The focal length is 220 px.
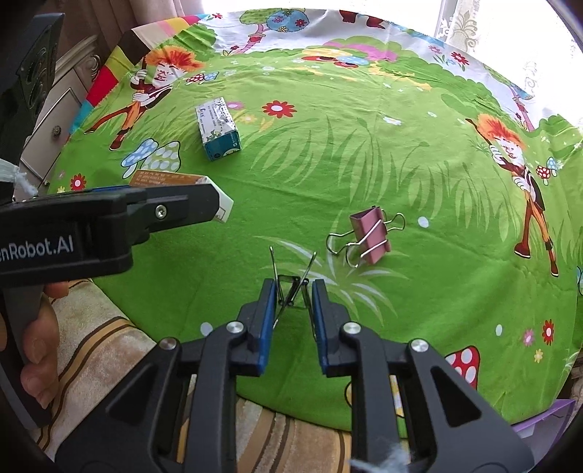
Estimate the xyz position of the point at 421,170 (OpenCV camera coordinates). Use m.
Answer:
(0.116, -0.051, 0.178)

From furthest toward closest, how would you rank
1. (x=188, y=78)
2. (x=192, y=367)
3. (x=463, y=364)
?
(x=188, y=78)
(x=463, y=364)
(x=192, y=367)

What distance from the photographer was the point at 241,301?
13.9 cm

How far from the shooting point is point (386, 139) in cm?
19.7

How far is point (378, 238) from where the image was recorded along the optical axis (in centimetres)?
13.4

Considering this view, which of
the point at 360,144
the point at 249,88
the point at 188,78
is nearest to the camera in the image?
the point at 360,144

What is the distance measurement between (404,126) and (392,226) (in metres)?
0.131

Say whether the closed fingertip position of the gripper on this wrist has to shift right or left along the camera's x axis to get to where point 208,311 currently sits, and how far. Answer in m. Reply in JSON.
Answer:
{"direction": "left", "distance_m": 0.060}

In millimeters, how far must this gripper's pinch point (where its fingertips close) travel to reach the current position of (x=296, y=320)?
23

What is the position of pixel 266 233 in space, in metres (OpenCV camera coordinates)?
(-0.020, 0.005, 0.160)

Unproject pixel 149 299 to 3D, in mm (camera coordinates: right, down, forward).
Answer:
(-113, 56, 140)

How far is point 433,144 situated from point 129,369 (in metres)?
0.319

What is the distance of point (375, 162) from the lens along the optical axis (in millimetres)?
183

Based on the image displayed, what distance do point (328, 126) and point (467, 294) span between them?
198mm

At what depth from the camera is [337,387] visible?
4.35 inches

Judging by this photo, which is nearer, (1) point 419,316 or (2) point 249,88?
(1) point 419,316

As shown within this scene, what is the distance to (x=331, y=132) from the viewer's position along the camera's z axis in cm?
20.3

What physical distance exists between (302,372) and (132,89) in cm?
47.5

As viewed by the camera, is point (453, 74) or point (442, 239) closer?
point (442, 239)

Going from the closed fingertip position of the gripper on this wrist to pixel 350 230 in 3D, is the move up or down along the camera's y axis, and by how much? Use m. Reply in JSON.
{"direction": "up", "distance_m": 0.033}

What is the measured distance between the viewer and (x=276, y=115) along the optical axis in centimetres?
22.0

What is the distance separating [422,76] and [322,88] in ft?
0.650

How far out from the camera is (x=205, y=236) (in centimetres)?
16.1

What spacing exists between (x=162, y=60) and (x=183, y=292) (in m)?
0.430

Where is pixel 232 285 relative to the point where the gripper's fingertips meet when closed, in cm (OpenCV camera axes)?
(-4.3, 0.4, 1.5)

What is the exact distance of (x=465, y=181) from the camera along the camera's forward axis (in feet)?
0.567
